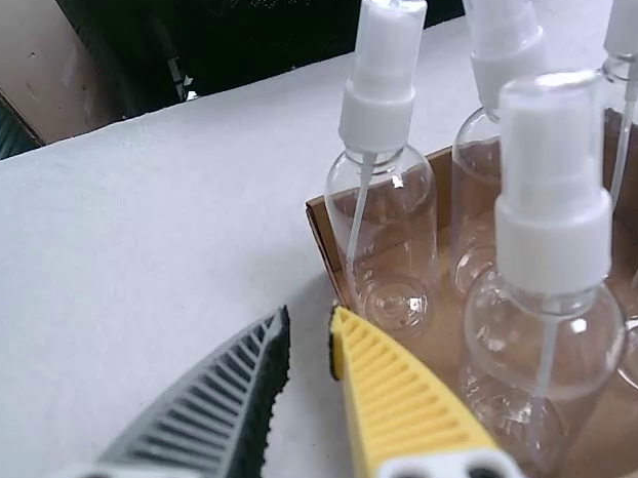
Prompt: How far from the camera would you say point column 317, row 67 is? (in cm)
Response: around 39.6 cm

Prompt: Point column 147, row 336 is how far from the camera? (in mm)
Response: around 252 mm

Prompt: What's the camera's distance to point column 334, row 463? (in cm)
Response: around 19.0 cm

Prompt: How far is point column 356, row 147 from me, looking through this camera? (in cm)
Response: around 14.8 cm

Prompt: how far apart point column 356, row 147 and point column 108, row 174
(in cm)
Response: around 27.4 cm

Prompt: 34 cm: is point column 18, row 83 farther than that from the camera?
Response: yes

